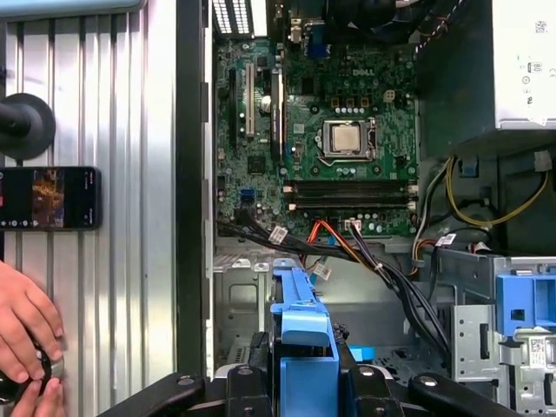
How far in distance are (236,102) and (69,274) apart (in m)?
0.30

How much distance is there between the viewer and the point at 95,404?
0.42 metres

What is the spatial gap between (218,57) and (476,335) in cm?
39.7

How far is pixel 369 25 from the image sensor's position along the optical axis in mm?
340

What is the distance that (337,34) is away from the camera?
362mm

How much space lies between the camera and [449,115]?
354 mm

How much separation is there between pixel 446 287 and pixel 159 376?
35.2cm

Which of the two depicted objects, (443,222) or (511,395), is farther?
(443,222)

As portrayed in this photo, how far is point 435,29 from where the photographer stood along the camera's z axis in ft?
1.23

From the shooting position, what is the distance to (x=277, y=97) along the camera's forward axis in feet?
1.14

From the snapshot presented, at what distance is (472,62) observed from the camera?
0.31 meters

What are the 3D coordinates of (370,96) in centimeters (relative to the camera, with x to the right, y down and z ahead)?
(11.3, -14.2, 41.9)

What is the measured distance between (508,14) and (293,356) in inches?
12.75

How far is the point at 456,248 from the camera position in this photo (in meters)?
0.42

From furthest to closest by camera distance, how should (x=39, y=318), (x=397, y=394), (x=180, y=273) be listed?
(x=39, y=318) → (x=180, y=273) → (x=397, y=394)

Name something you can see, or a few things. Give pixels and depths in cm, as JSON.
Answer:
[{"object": "phone", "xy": [48, 198], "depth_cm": 41.7}]

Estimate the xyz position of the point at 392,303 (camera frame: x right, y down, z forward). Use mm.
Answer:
(143, 115, 430)

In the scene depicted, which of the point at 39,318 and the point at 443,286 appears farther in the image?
the point at 39,318
